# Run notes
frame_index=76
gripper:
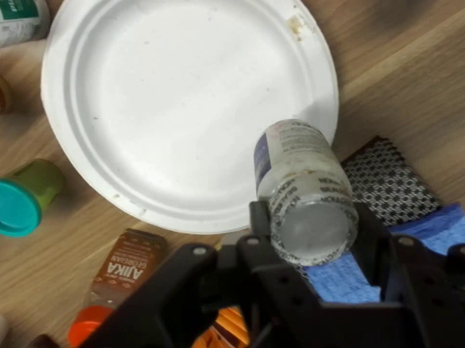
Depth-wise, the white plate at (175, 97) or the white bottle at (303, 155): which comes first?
The white bottle.
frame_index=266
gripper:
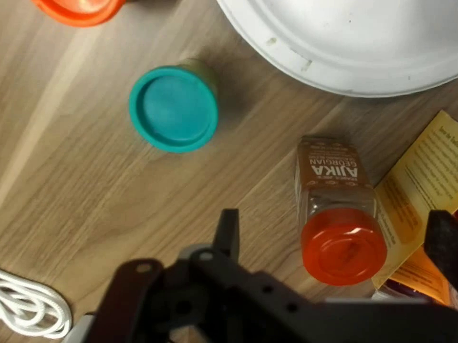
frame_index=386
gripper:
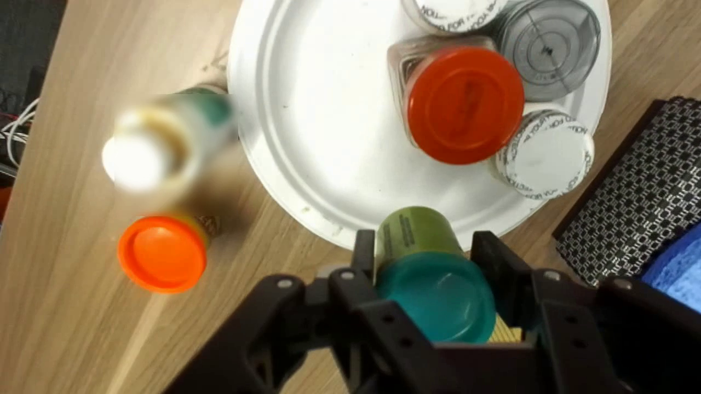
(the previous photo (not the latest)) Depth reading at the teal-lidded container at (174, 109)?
About 8 inches.
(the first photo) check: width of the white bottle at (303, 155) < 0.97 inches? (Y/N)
N.
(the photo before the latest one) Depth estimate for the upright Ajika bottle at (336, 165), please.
About 9 inches.
